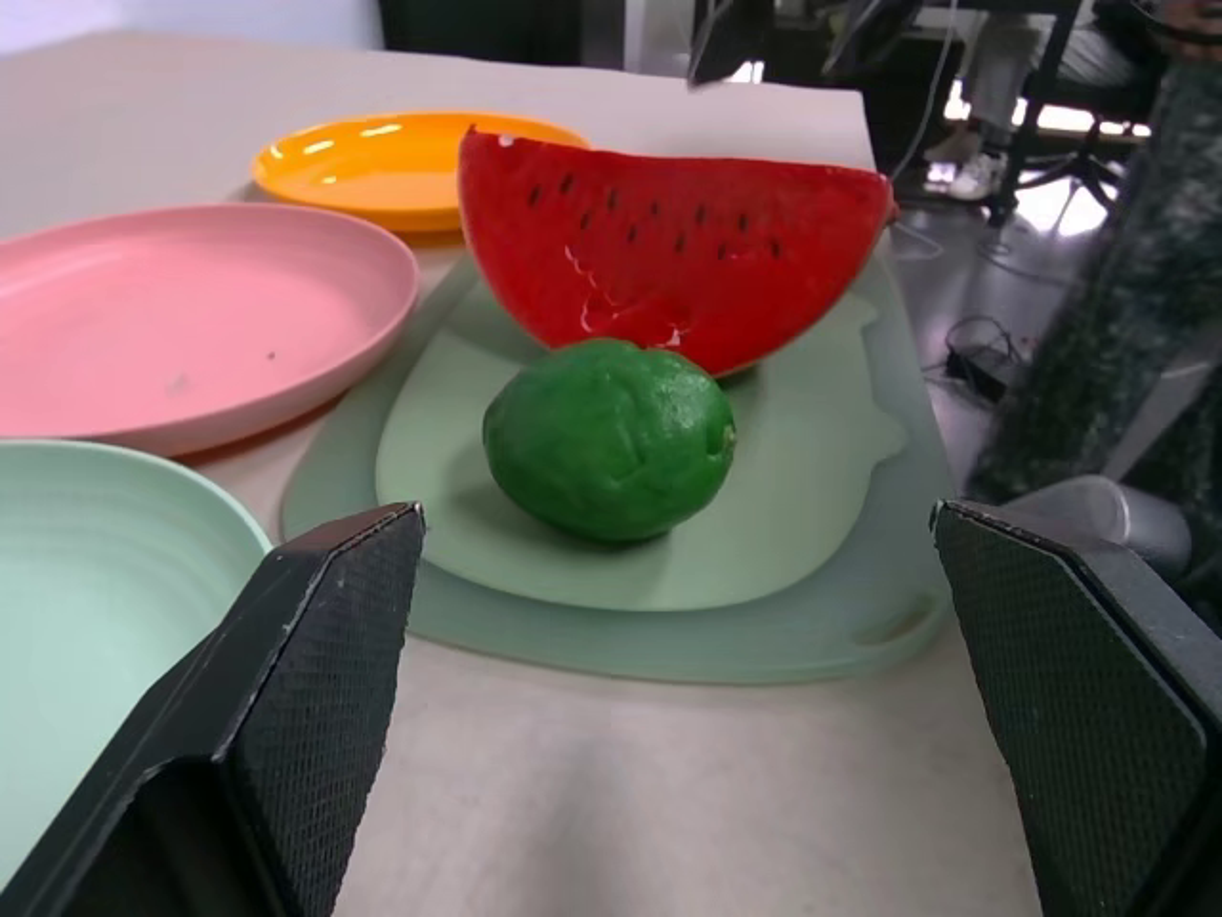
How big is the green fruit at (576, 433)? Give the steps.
Physical size ≈ 6.7 cm
Edge pixels: (485, 413), (727, 467)
Size in pixels = √((727 − 485)² + (467 − 413)²) = 248 px
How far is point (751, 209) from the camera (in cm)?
25.4
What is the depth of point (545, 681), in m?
0.183
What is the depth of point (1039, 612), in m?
0.075
